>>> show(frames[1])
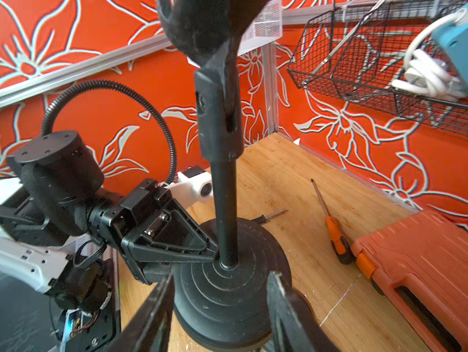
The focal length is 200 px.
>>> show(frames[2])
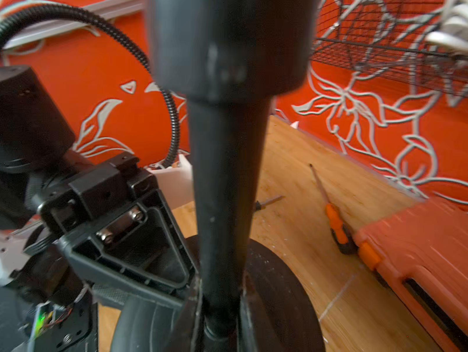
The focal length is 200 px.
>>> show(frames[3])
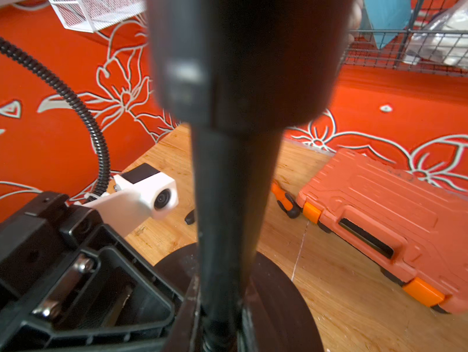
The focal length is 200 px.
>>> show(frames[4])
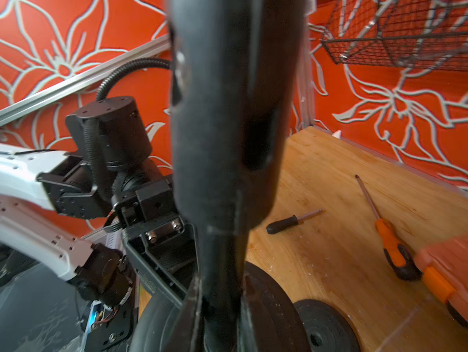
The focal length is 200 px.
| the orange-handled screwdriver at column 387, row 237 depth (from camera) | 383 mm |
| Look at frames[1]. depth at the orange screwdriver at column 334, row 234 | 475 mm |
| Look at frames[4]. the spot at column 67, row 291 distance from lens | 534 mm |
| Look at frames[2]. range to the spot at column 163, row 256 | 130 mm |
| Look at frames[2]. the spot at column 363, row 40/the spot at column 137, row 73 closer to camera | the spot at column 363, row 40 |
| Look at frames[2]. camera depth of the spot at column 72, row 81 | 477 mm |
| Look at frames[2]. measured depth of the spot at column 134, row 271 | 112 mm |
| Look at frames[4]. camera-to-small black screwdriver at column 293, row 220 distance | 483 mm |
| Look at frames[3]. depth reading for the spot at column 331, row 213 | 393 mm |
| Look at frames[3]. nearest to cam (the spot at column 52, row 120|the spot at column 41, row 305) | the spot at column 41, row 305 |
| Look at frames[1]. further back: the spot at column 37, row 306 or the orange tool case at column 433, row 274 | the spot at column 37, row 306 |
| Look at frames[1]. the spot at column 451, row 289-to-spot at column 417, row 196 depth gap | 177 mm |
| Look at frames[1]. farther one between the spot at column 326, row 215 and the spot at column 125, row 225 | the spot at column 326, row 215 |
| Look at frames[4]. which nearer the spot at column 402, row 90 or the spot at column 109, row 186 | the spot at column 109, row 186 |
